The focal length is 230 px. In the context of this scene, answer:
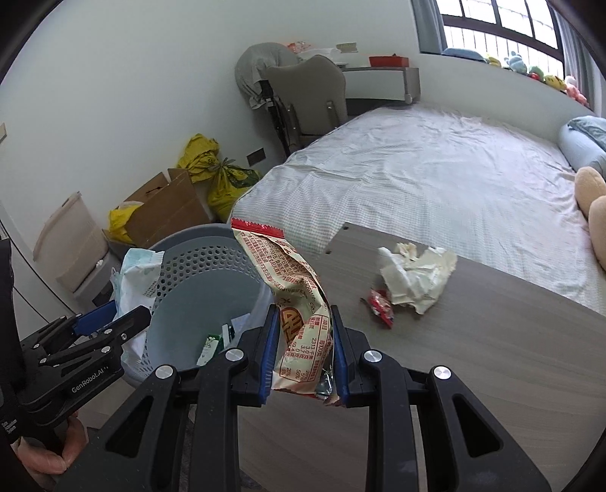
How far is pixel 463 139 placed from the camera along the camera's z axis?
700 millimetres

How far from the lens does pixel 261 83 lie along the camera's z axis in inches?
43.29

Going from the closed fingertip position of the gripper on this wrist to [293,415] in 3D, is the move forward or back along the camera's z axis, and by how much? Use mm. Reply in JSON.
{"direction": "forward", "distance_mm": 32}

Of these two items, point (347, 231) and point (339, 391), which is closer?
point (339, 391)

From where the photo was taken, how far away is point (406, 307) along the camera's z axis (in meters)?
0.211

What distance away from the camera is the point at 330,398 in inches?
3.49

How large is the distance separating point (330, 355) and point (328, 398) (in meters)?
0.021

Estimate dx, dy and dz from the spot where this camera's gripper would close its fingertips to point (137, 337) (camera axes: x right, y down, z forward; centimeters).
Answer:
(-13.3, 3.1, 1.2)

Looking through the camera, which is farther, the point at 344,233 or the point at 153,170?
the point at 153,170

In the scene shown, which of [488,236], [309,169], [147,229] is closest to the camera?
[488,236]

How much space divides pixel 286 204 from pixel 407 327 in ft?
1.352

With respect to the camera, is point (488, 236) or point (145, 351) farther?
point (488, 236)

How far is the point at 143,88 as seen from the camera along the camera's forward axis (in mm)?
778

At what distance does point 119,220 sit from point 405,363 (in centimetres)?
100.6

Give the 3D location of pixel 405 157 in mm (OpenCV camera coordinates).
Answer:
(313, -294, 623)

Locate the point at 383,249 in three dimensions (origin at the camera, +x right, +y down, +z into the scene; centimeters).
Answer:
(7.6, -0.3, 21.2)

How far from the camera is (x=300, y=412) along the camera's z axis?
162mm

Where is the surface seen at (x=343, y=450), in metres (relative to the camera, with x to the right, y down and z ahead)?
(0.031, 0.156, 0.131)

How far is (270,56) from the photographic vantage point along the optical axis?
1018mm

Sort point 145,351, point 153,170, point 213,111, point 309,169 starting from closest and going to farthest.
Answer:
point 145,351
point 309,169
point 153,170
point 213,111

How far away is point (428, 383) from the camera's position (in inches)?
2.48

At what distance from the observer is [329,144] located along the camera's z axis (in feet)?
2.577

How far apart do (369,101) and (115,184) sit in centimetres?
152.9

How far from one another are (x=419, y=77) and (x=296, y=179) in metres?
1.346

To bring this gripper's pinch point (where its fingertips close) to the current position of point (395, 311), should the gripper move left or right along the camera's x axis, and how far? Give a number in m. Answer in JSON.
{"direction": "right", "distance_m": 0.090}

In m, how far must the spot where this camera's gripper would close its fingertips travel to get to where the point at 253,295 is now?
0.288

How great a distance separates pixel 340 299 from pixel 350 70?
4.385ft
